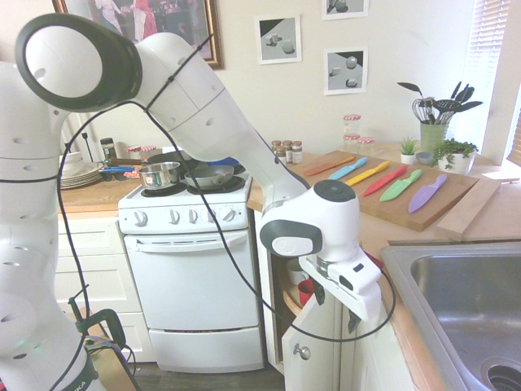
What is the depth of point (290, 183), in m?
0.62
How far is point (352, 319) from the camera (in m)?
0.65
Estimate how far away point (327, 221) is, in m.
0.53
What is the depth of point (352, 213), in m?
0.52
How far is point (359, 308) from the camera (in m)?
0.59
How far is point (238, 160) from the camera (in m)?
0.59
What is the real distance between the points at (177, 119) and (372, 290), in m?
0.44
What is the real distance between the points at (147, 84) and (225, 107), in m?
0.10
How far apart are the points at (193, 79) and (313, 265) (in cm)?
44.7
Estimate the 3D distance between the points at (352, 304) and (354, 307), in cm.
0.7
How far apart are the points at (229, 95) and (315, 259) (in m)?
0.34
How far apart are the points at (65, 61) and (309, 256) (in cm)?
53.2
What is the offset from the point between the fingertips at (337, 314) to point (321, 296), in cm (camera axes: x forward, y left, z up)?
0.8, 3.5, 3.8
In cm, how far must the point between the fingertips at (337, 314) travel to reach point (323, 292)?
5.8
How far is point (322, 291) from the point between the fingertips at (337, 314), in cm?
6.2
